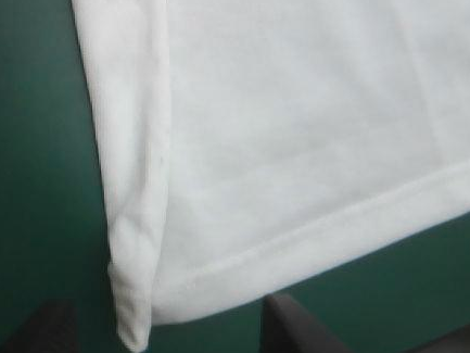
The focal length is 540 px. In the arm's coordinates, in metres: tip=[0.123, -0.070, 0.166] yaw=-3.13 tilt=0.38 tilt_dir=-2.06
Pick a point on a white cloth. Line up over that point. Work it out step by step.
White cloth: pixel (297, 112)
Going straight down, the gripper lands at: (129, 275)
Offset right in the picture ≈ 0.075 m
Offset up in the picture ≈ 0.061 m
Picture right, in the arm's axes = (cos(yaw), sin(yaw)) = (cos(-3.13), sin(-3.13)) = (-1.000, -0.012)
Picture up, in the arm's axes = (-sin(yaw), cos(yaw)) = (0.012, -1.000)
Move = offset right · picture right + offset up · picture up = 0.075 · (-1.000, -0.012) + 0.061 · (0.012, -1.000) = (-0.074, -0.062) m
Goal = tip + move = (0.123, -0.070) + (-0.074, -0.062) = (0.049, -0.132) m
Distance to move = √((-0.074)² + (-0.062)²) = 0.097 m
Already lined up (within 0.02 m)? 0.097 ≥ 0.02, so no
